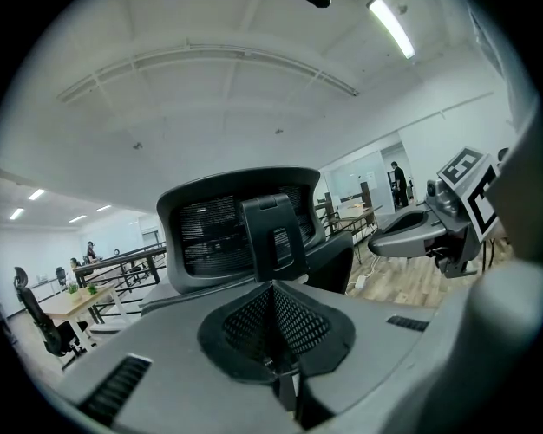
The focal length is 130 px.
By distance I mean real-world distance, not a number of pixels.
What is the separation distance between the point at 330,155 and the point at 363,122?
49.93 inches

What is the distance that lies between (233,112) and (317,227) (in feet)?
10.505

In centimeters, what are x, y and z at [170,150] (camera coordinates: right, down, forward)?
(-254.1, -167.0, 258.3)

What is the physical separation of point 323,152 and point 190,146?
3698mm

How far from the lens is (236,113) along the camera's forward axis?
7.795 ft

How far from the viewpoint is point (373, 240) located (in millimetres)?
150

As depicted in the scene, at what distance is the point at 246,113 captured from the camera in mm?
2433

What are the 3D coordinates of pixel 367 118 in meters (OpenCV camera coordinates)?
(2.357, -2.442, 2.295)

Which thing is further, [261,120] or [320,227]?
[261,120]

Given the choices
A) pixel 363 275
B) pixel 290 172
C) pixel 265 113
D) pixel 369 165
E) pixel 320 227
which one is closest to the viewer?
pixel 290 172

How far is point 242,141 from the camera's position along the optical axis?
329.5 centimetres

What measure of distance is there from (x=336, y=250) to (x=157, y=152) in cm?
405.7

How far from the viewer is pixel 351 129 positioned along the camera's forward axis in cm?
268.0

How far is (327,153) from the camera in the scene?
11.199 ft

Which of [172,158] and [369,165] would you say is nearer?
[172,158]

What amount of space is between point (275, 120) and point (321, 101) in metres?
1.270

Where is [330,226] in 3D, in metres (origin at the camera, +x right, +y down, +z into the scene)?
(1.053, 0.171, 2.187)

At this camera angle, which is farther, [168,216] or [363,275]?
[363,275]

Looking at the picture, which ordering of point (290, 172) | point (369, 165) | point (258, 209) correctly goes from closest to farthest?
point (258, 209), point (290, 172), point (369, 165)

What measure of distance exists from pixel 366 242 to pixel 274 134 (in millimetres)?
3567

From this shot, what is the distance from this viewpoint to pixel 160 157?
2.619 m

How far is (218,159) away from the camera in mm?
3693

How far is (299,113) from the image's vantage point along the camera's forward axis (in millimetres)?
2778
